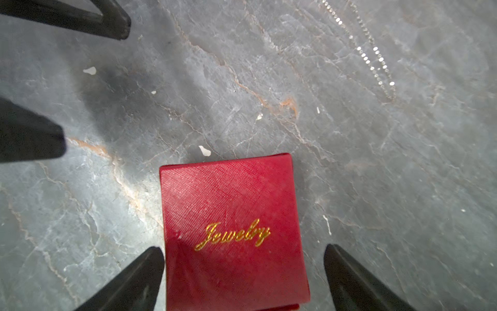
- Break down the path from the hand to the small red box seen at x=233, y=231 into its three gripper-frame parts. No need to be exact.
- left 1 cm / up 0 cm / forward 1 cm
